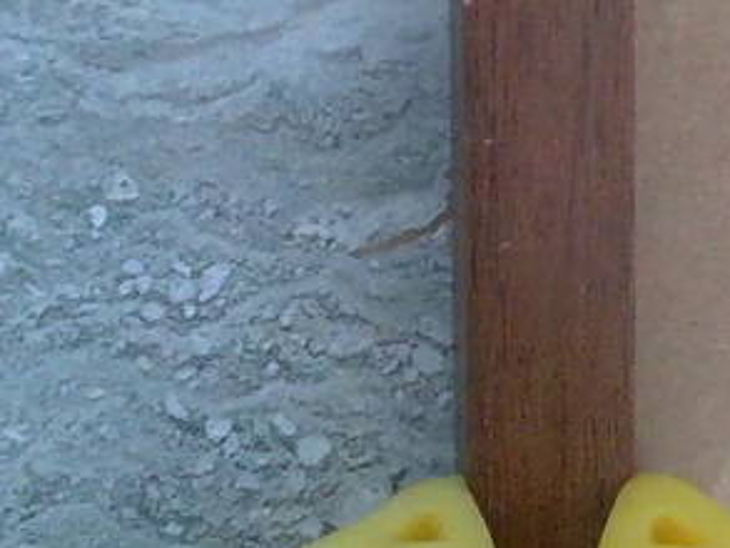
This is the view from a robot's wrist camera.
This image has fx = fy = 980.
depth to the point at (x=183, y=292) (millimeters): 100
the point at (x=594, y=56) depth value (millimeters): 84
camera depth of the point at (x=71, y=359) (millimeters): 102
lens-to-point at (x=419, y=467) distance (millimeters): 103
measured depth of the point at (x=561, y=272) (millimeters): 87
